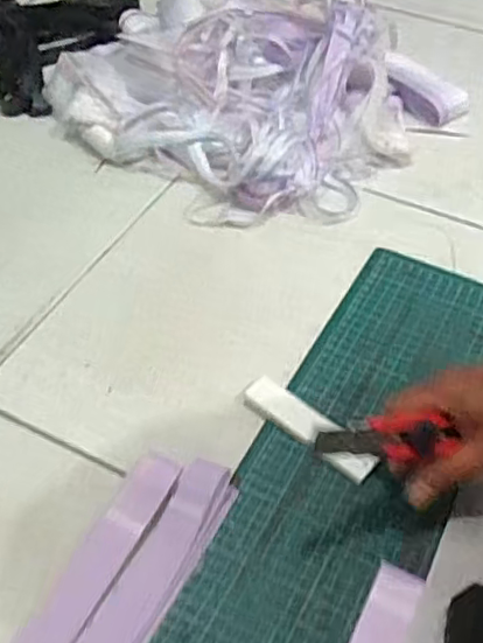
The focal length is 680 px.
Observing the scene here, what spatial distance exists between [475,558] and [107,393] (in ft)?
1.014

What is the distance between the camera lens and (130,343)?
60.0 cm

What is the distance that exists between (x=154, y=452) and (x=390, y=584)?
19.2 cm

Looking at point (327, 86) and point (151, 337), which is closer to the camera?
point (151, 337)

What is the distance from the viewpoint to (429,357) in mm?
581

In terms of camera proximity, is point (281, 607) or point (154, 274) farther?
point (154, 274)

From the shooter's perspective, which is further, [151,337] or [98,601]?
[151,337]

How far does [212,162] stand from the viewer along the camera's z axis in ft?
2.424

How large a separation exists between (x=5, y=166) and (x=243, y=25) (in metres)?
0.306

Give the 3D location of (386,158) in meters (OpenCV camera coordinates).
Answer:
(0.159, -0.176, 0.748)

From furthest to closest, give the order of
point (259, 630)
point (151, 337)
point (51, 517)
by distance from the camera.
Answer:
point (151, 337) → point (51, 517) → point (259, 630)

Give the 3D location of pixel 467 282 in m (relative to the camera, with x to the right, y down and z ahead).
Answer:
(0.215, -0.036, 0.642)

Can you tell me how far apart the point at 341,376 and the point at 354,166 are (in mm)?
276

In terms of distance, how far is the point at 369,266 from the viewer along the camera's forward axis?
0.649m

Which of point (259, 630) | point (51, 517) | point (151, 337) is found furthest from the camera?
point (151, 337)

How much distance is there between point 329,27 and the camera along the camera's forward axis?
0.773 meters

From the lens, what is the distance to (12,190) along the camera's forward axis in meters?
0.756

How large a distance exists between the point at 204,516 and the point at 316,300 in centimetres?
24.6

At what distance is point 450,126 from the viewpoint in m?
0.807

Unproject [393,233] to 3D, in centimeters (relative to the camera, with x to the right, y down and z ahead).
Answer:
(15.5, -8.7, 68.9)

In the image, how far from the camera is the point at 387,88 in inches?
31.75

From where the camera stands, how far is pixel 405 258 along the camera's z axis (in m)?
0.660

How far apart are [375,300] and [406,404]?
184 millimetres
